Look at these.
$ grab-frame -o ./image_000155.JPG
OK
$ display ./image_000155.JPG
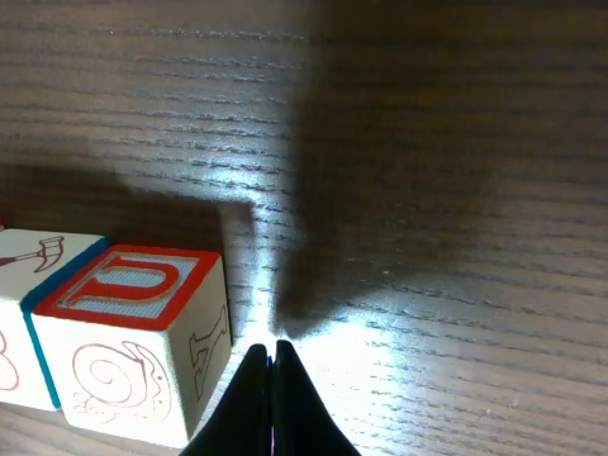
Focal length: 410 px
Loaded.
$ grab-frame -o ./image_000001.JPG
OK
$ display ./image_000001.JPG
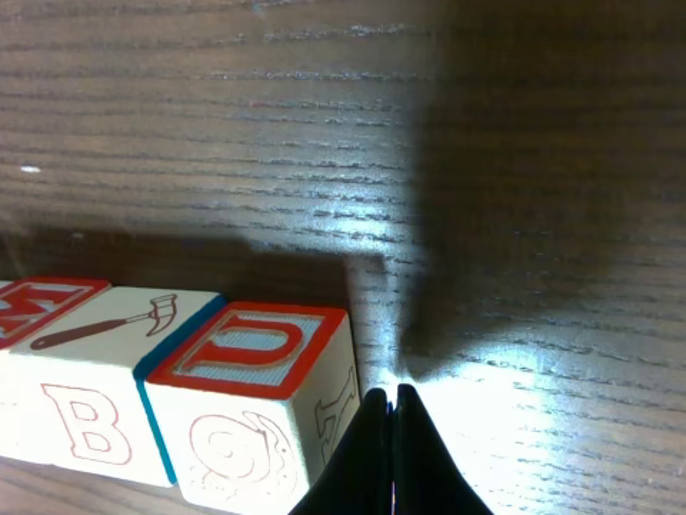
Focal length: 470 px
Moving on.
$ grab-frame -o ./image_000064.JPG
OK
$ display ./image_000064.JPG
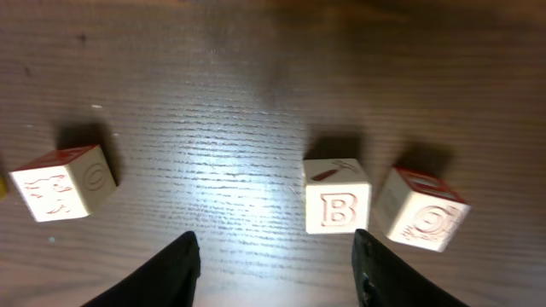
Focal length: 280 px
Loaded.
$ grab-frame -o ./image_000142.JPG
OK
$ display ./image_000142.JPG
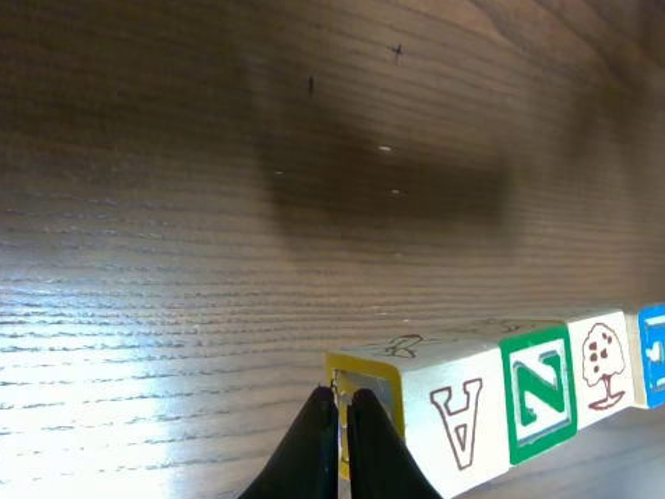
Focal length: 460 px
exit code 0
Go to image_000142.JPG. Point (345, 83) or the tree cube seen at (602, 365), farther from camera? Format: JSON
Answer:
{"result": "point (345, 83)"}
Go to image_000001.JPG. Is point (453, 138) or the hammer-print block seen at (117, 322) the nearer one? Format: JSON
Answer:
{"result": "point (453, 138)"}
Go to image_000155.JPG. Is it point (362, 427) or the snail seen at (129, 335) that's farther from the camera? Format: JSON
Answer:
{"result": "point (362, 427)"}
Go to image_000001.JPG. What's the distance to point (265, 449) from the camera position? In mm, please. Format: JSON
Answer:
{"result_mm": 85}
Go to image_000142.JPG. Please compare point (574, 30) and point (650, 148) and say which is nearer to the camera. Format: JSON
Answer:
{"result": "point (574, 30)"}
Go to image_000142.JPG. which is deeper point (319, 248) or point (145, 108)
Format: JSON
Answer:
{"result": "point (319, 248)"}
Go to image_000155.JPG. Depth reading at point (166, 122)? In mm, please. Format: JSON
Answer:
{"result_mm": 83}
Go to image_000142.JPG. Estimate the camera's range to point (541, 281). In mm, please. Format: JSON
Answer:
{"result_mm": 245}
